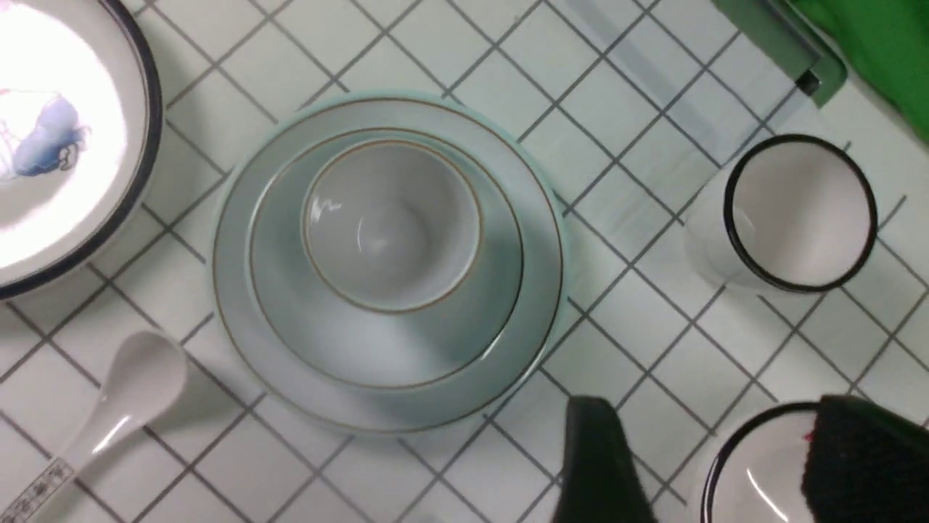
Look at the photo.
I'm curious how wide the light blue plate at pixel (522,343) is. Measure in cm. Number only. 18
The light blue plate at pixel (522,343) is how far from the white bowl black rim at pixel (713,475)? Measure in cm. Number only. 11
